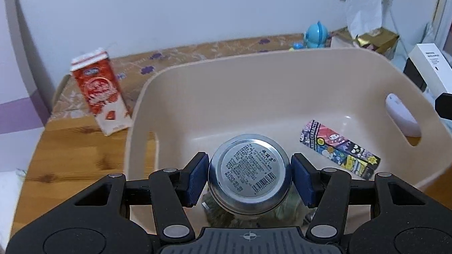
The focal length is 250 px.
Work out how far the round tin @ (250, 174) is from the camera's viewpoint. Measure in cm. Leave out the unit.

13.0

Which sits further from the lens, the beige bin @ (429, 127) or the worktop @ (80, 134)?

worktop

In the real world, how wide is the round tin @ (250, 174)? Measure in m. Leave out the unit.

0.045

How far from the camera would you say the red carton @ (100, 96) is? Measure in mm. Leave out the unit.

307

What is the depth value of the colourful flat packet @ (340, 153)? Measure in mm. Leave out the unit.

293

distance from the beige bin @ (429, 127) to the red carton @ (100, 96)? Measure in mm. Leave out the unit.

412

